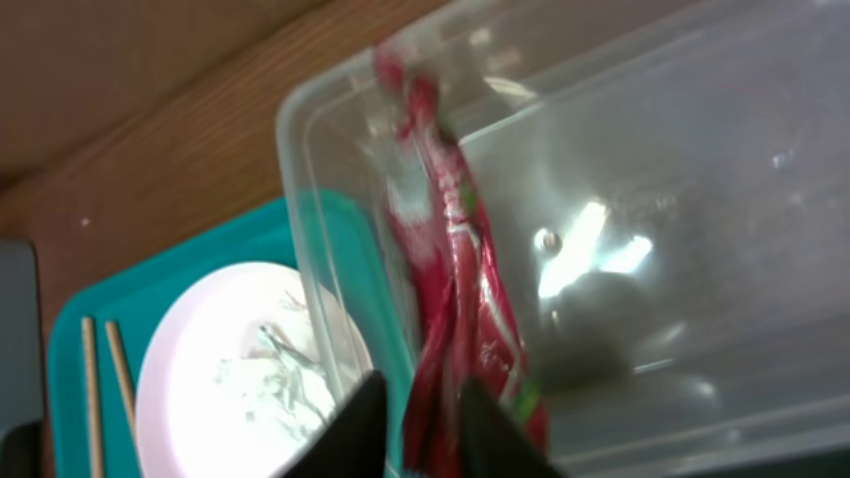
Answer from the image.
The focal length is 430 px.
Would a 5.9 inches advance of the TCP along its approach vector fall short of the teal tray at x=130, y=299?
yep
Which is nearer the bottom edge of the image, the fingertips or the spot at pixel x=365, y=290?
the fingertips
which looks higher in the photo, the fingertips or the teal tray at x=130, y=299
the teal tray at x=130, y=299
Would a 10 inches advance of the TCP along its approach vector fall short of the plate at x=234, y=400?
nope
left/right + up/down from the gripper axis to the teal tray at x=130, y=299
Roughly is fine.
9 inches to the left and 5 inches down
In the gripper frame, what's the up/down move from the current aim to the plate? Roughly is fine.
6 inches down
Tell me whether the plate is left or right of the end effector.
left
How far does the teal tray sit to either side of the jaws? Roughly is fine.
9 inches to the left
